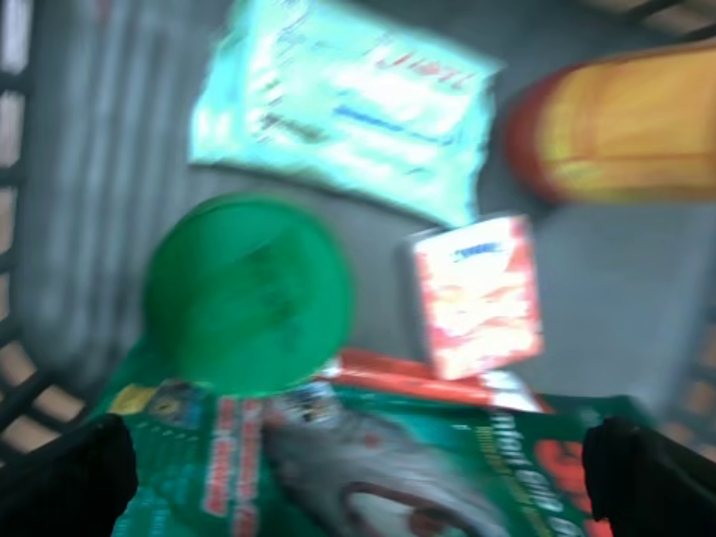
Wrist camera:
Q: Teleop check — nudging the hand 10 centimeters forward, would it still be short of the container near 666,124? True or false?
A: false
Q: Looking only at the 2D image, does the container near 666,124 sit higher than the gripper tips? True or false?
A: True.
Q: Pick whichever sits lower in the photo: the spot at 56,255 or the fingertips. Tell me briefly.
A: In the photo, the fingertips appear lower than the spot at 56,255.
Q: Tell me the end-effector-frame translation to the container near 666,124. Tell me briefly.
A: It's 9.1 centimeters right, 4.8 centimeters up and 8.0 centimeters forward.
